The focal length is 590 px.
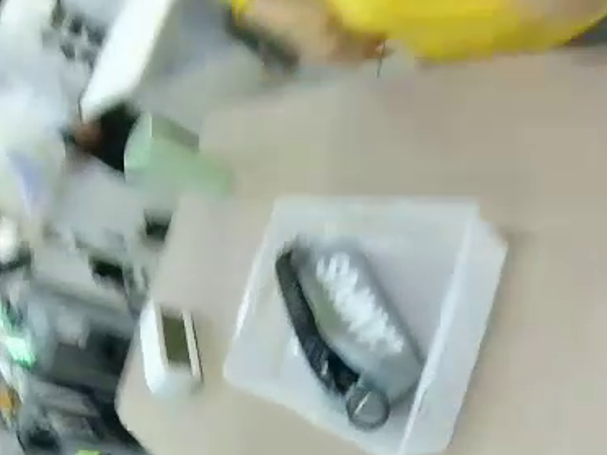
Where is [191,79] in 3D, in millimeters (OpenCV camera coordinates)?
(-721, -995, 3789)

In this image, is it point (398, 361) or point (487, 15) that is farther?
point (487, 15)

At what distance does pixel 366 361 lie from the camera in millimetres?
510

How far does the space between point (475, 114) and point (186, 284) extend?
0.56 m

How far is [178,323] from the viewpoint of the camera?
88.5cm

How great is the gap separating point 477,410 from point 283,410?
0.876ft

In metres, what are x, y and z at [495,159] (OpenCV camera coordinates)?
(0.187, -0.069, 0.554)

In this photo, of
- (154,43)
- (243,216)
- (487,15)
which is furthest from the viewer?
(154,43)

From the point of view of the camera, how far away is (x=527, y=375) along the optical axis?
451 mm

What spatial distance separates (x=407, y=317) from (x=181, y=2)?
1455 mm

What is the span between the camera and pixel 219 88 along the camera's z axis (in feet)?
11.08

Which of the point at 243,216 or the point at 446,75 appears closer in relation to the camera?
the point at 446,75

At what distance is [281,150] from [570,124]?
18.03 inches

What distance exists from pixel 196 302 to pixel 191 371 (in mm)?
124

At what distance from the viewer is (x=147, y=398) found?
3.071 feet

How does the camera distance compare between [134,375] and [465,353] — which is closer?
[465,353]

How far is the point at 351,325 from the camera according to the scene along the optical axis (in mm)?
569

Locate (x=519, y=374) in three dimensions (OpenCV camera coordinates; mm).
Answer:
(182, 117, 457)

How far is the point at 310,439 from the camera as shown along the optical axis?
0.61 metres

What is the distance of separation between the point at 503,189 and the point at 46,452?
225.7 centimetres

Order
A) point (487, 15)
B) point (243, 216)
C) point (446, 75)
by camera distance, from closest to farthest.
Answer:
1. point (487, 15)
2. point (446, 75)
3. point (243, 216)

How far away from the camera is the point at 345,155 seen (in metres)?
0.74

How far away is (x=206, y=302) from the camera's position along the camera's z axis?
889 millimetres
